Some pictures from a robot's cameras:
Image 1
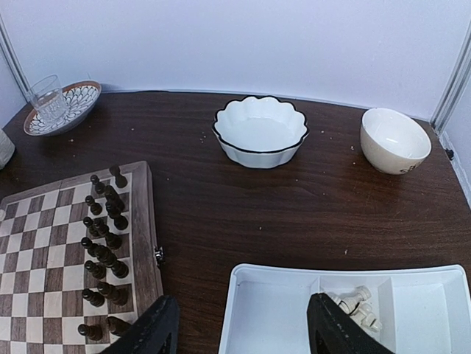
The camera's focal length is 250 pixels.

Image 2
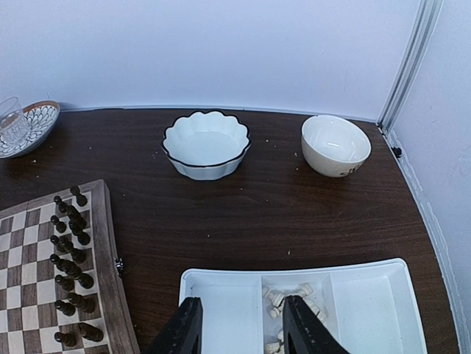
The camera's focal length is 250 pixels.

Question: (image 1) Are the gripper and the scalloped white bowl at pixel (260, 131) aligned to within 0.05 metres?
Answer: yes

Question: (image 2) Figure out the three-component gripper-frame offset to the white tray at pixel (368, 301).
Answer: right 0.160 metres, down 0.161 metres, forward 0.110 metres

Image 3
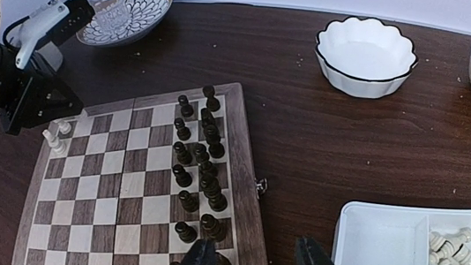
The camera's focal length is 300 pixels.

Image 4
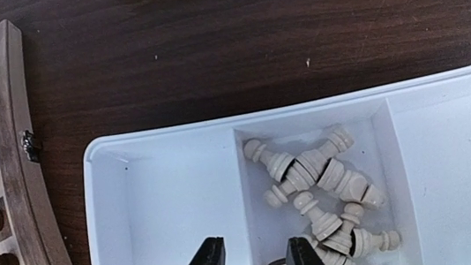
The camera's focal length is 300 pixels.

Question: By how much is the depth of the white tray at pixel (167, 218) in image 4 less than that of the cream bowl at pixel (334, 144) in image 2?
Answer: 0.254 metres

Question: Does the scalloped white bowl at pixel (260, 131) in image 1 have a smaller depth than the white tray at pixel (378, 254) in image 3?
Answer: no

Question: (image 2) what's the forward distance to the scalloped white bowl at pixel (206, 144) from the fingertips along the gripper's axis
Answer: 0.351 metres

